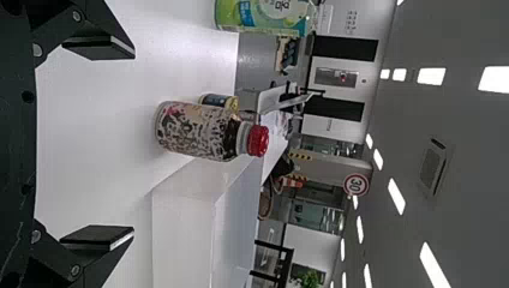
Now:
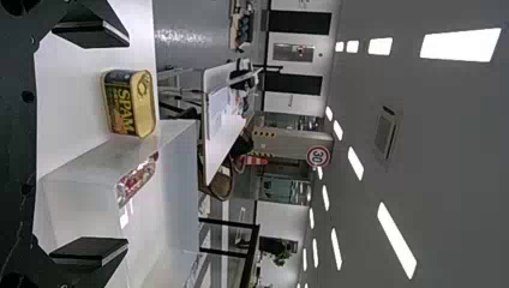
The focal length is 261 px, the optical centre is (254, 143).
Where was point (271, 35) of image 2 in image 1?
[315, 59]
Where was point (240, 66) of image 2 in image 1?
[289, 90]
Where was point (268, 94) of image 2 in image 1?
[306, 116]
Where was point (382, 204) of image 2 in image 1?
[426, 245]
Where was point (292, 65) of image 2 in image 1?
[334, 90]
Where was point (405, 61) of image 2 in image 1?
[459, 94]
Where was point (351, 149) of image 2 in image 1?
[392, 180]
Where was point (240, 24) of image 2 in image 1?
[287, 48]
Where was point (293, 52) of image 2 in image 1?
[336, 77]
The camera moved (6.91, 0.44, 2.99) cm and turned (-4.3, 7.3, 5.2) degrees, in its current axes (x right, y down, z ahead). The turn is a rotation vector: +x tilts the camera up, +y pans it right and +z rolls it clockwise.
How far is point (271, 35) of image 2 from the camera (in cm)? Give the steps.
Match in image 1: (315, 59)
Lens distortion: small
Without the rotation = (315, 59) rotated by (4.3, -7.3, -5.2) degrees = (273, 35)
Parallax in x = 273 - 271 = 2 px, too small to triangulate
Estimated depth ≈ 874.8 cm
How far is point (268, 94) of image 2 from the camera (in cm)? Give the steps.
Match in image 1: (306, 116)
Lens distortion: small
Without the rotation = (306, 116) rotated by (4.3, -7.3, -5.2) degrees = (269, 94)
Parallax in x = 269 - 268 = 1 px, too small to triangulate
Estimated depth ≈ 950.3 cm
